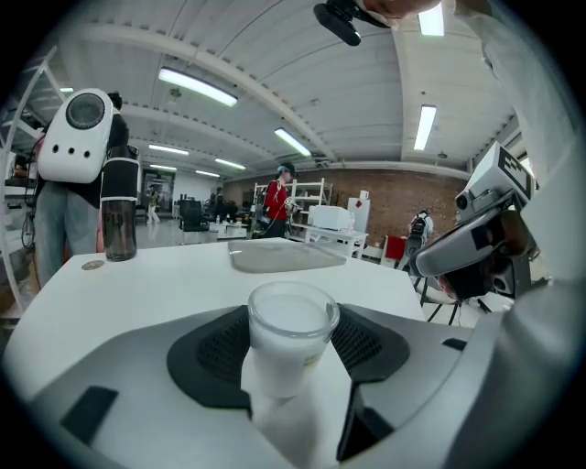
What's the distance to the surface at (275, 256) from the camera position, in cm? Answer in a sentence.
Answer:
Measured from the camera, the surface at (275, 256) is 42 centimetres away.
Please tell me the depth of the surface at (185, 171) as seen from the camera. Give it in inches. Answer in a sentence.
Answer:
The surface at (185, 171) appears at a camera distance of 191 inches.
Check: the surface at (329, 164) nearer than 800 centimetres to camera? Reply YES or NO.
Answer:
YES
